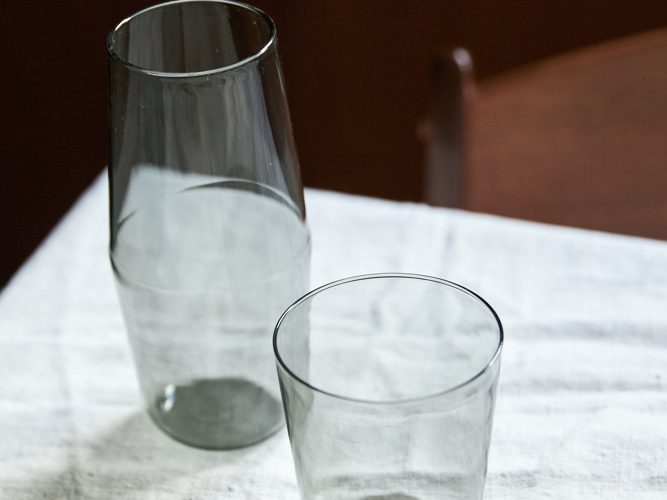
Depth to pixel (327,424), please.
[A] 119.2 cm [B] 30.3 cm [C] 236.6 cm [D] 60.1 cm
D
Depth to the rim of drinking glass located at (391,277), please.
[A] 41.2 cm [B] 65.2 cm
B
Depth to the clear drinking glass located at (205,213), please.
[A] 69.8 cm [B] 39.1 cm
A
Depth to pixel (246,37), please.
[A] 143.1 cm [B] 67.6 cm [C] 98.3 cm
B
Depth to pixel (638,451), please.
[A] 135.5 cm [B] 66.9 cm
B
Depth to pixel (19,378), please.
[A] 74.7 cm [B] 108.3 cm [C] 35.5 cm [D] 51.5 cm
A
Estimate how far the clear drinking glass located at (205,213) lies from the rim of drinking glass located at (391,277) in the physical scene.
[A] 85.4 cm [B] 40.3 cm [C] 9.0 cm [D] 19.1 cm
C
